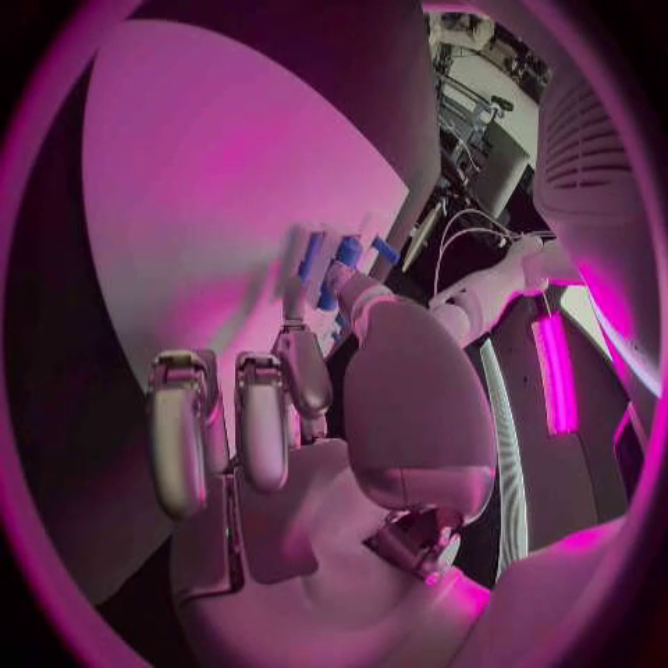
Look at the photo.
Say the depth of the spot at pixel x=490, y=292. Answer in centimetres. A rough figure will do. 33 cm
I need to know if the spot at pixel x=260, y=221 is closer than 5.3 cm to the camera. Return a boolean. False
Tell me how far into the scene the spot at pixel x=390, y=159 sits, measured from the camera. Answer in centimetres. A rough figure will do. 17 cm
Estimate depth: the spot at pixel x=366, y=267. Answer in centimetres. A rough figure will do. 34 cm
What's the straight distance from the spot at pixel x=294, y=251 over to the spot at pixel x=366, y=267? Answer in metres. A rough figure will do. 0.23 m
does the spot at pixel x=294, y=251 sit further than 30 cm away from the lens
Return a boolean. False
